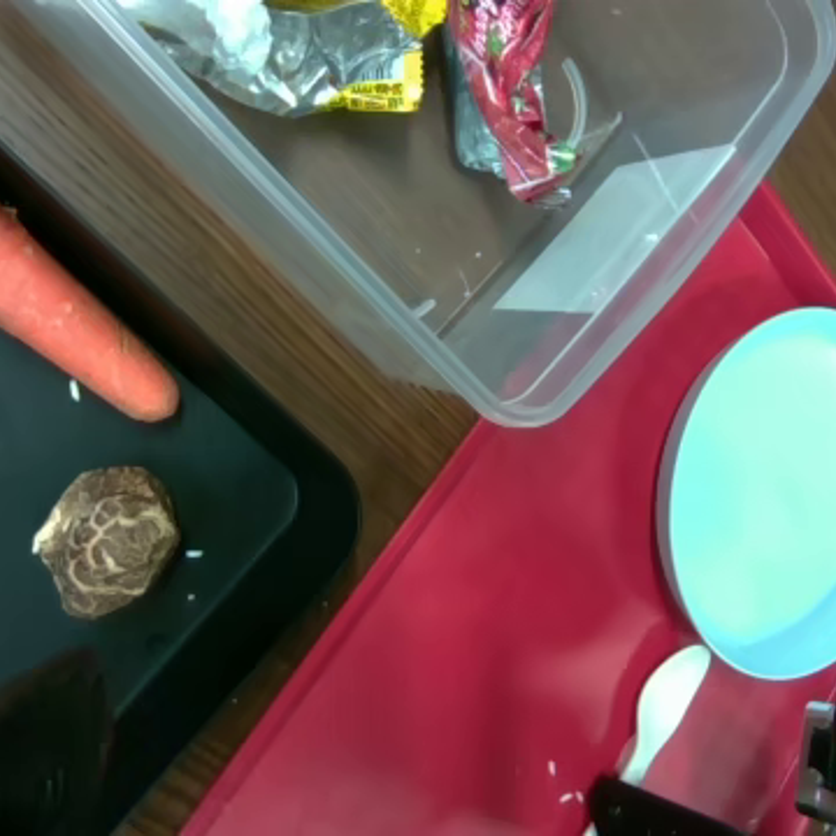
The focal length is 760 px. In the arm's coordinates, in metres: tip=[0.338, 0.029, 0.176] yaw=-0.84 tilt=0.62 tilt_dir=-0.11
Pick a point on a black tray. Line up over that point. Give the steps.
Black tray: at (258, 484)
Where the gripper would land: (224, 489)
Error right in the picture ≈ 0.011 m
Error up in the picture ≈ 0.001 m
Picture right, in the arm's axes = (cos(yaw), sin(yaw)) = (cos(-0.84), sin(-0.84)) = (0.667, -0.745)
Picture up, in the arm's axes = (-sin(yaw), cos(yaw)) = (0.745, 0.667)
Move = error right * picture right + error up * picture up = 0.011 * (0.667, -0.745) + 0.001 * (0.745, 0.667) = (0.008, -0.008) m
New position = tip + move = (0.338, 0.029) + (0.008, -0.008) = (0.346, 0.021) m
Length of the move = sqrt(0.008^2 + (-0.008)^2) = 0.011 m
Lined up to begin with (within 0.02 m)? 0.011 < 0.02, so yes
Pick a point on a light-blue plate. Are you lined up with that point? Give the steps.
Light-blue plate: at (795, 456)
Where the gripper would land: (224, 489)
Error right in the picture ≈ 0.286 m
Error up in the picture ≈ -0.001 m
Picture right, in the arm's axes = (cos(yaw), sin(yaw)) = (cos(-0.84), sin(-0.84)) = (0.667, -0.745)
Picture up, in the arm's axes = (-sin(yaw), cos(yaw)) = (0.745, 0.667)
Move = error right * picture right + error up * picture up = 0.286 * (0.667, -0.745) + (-0.001) * (0.745, 0.667) = (0.190, -0.214) m
New position = tip + move = (0.338, 0.029) + (0.190, -0.214) = (0.528, -0.185) m
Length of the move = sqrt(0.190^2 + (-0.214)^2) = 0.286 m
Lined up (within 0.02 m)? 0.286 >= 0.02, so no
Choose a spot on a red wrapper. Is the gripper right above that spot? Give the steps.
Red wrapper: at (491, 47)
Where the gripper would land: (224, 489)
Error right in the picture ≈ 0.094 m
Error up in the picture ≈ 0.162 m
Picture right, in the arm's axes = (cos(yaw), sin(yaw)) = (cos(-0.84), sin(-0.84)) = (0.667, -0.745)
Picture up, in the arm's axes = (-sin(yaw), cos(yaw)) = (0.745, 0.667)
Move = error right * picture right + error up * picture up = 0.094 * (0.667, -0.745) + 0.162 * (0.745, 0.667) = (0.183, 0.038) m
New position = tip + move = (0.338, 0.029) + (0.183, 0.038) = (0.521, 0.067) m
Length of the move = sqrt(0.183^2 + 0.038^2) = 0.187 m
Lined up (within 0.02 m)? 0.187 >= 0.02, so no
